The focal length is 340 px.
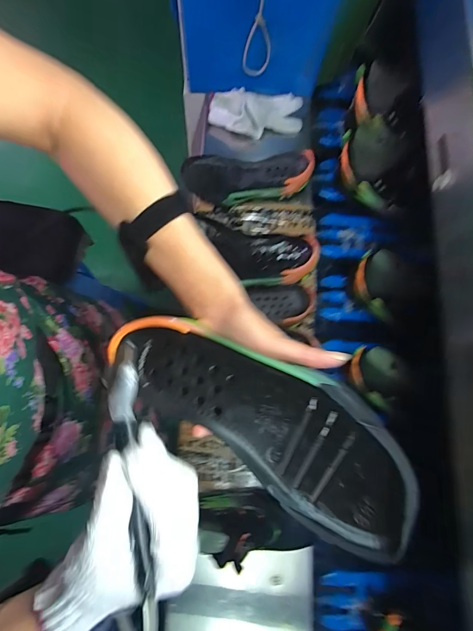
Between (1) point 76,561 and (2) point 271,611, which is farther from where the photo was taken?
(2) point 271,611

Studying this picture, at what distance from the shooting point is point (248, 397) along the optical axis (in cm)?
28.7

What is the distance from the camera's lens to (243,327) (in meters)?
0.296

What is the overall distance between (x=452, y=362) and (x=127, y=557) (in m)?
0.580

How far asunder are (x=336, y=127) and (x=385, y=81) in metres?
0.129

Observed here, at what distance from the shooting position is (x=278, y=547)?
50.9 centimetres

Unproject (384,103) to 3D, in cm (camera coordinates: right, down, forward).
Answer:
(29.1, -41.3, 77.1)

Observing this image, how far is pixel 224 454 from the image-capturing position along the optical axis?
575mm

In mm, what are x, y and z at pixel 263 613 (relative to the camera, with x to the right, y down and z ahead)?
(84, 921, 943)

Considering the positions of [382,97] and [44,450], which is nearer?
[44,450]

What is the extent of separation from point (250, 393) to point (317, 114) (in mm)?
807

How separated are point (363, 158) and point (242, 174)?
234 millimetres

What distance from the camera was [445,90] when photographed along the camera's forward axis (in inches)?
24.84

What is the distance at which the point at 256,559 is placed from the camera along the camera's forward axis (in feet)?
3.340

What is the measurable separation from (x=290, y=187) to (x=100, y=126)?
1.618ft

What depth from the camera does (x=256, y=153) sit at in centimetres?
85.2

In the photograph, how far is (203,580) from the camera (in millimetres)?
931

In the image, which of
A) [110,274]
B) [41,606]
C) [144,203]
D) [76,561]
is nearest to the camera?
[76,561]

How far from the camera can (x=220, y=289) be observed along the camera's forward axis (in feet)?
1.037

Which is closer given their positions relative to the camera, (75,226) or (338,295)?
(338,295)

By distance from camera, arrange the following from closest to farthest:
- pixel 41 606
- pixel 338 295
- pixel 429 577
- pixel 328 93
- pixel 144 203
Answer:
1. pixel 41 606
2. pixel 144 203
3. pixel 429 577
4. pixel 338 295
5. pixel 328 93

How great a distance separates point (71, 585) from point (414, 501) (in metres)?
0.234

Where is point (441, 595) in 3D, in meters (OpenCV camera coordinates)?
(0.321, 0.442, 0.503)
